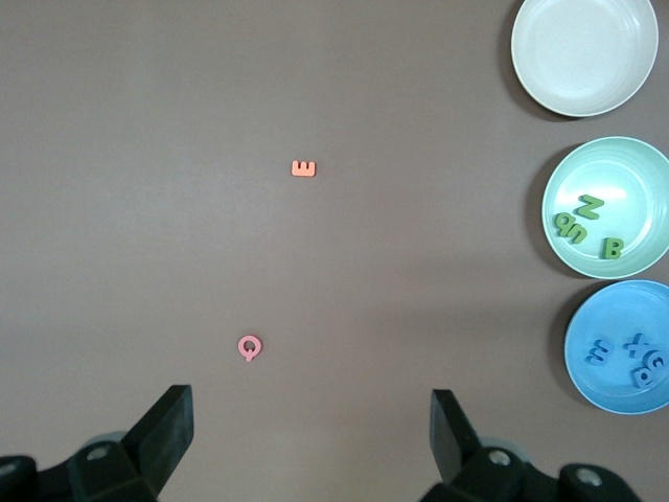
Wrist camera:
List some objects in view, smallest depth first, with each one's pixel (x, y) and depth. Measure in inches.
1. white plate: [575, 58]; 22.2 in
2. green letter: [593, 203]; 22.6 in
3. green letter: [613, 247]; 22.6 in
4. green letter: [578, 233]; 22.7 in
5. green letter: [563, 221]; 22.7 in
6. light green plate: [605, 205]; 22.7 in
7. blue plate: [617, 345]; 23.1 in

